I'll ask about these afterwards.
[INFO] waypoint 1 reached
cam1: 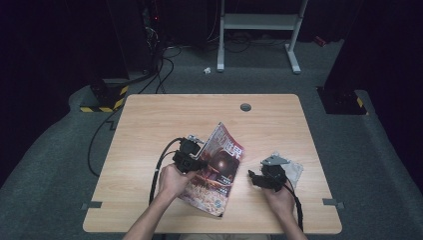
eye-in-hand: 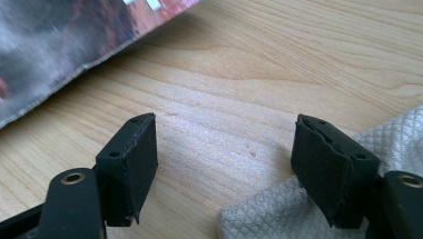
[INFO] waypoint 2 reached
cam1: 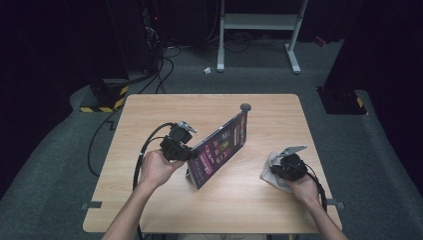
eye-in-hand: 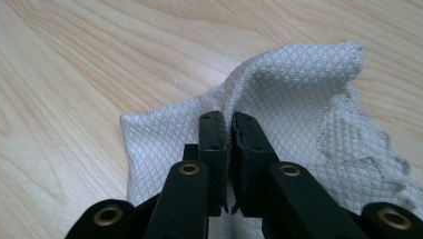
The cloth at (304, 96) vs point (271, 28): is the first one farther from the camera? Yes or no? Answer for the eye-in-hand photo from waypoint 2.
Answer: No
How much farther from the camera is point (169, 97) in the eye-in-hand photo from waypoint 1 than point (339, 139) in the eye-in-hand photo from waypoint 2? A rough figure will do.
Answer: 1 in
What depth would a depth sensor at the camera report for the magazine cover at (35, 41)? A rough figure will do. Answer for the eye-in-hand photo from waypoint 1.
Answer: 4 in
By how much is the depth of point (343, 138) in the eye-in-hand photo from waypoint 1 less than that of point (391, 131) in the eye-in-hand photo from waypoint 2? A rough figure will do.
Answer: 2 in
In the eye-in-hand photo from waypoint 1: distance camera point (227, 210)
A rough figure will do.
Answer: 4 in
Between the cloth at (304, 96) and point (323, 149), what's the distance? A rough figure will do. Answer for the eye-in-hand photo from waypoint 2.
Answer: 1 in
